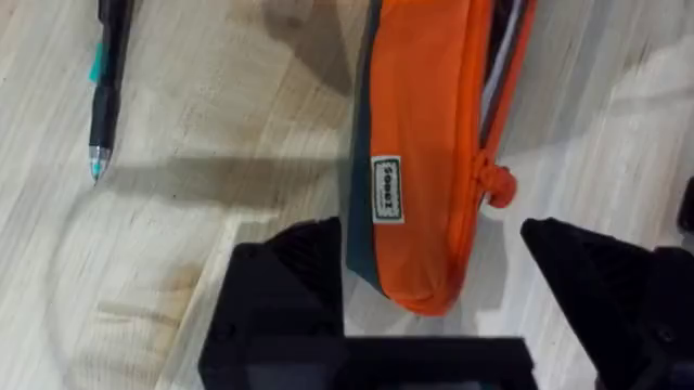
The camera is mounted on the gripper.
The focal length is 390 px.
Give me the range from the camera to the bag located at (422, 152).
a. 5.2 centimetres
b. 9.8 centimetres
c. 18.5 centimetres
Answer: c
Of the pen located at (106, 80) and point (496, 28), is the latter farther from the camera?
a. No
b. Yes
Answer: a
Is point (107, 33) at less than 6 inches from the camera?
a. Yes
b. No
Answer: b
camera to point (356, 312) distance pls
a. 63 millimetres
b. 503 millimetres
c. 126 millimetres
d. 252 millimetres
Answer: d
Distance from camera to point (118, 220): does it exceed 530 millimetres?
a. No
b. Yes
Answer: a
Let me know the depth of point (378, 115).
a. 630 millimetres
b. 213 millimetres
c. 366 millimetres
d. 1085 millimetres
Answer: b
